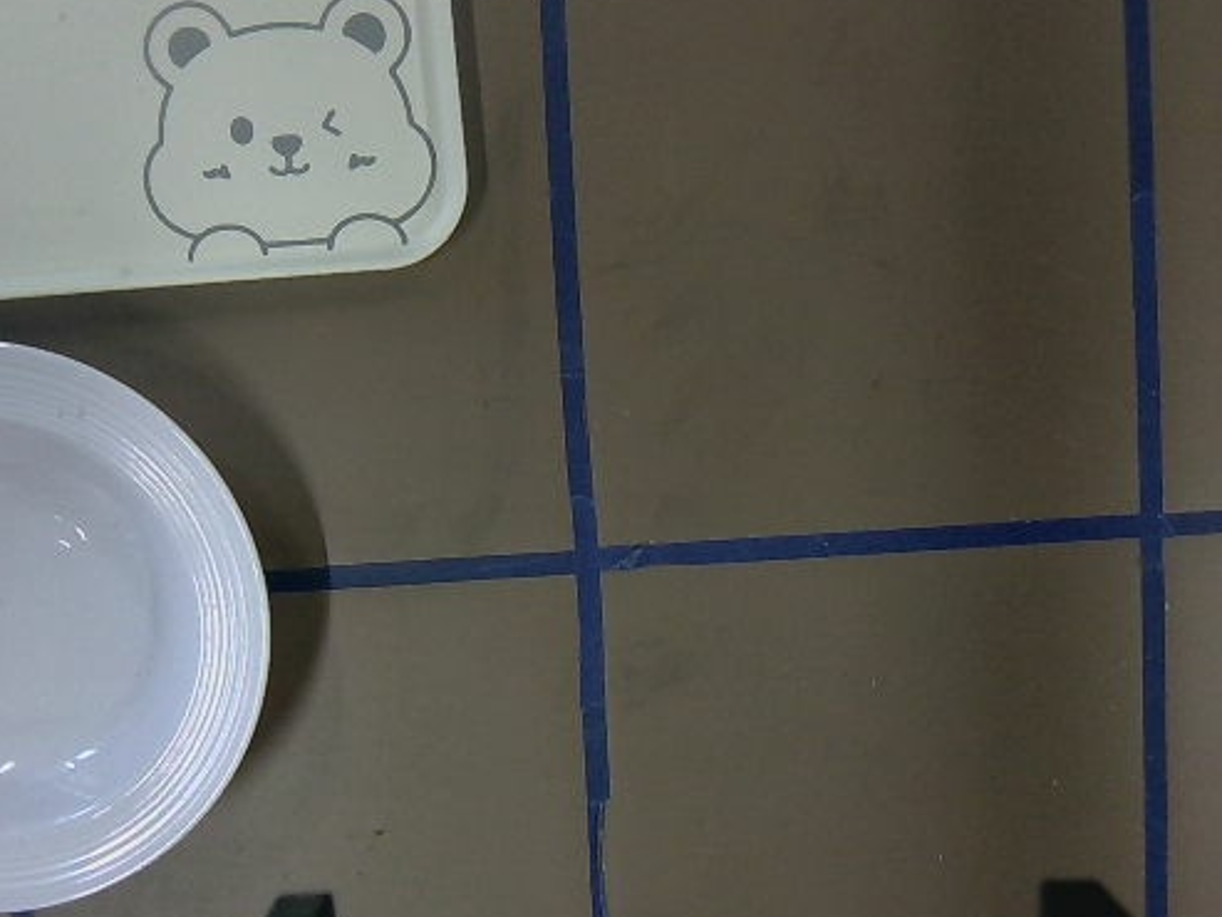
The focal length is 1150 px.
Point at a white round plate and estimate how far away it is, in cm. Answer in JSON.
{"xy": [35, 615], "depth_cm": 47.0}
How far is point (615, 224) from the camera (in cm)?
46.8
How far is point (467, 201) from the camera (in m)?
0.47
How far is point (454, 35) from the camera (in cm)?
45.9
